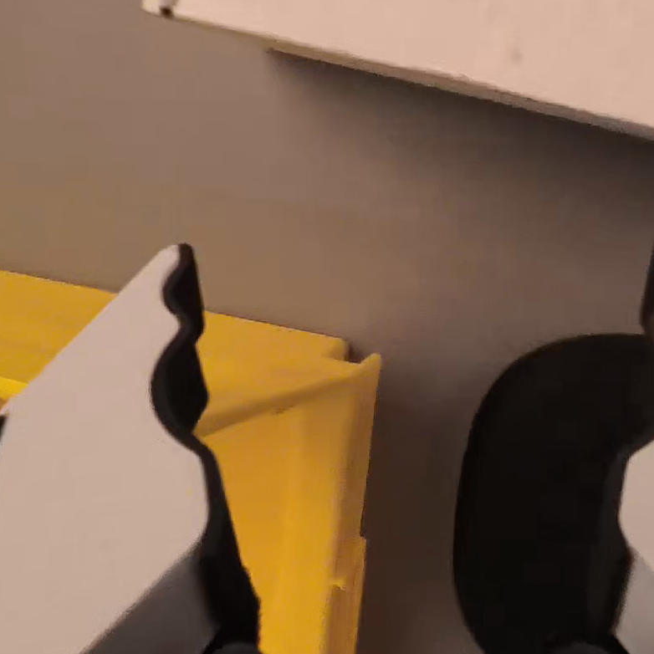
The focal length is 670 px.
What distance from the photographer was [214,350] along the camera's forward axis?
0.646ft

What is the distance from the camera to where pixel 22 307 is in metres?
0.216

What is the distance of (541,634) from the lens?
0.680 feet

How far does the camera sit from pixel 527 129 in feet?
0.611

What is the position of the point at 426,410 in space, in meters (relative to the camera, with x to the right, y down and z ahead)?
(0.035, 0.027, 0.222)

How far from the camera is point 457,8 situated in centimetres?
13.7

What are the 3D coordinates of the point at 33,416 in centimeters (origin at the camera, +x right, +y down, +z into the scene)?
(-3.7, 1.1, 9.6)

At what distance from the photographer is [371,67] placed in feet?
0.529

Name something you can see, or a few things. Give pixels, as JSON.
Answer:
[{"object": "yellow bin", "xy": [284, 477]}]

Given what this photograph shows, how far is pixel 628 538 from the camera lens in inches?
2.68

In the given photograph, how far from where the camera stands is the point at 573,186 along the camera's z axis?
18.6 cm
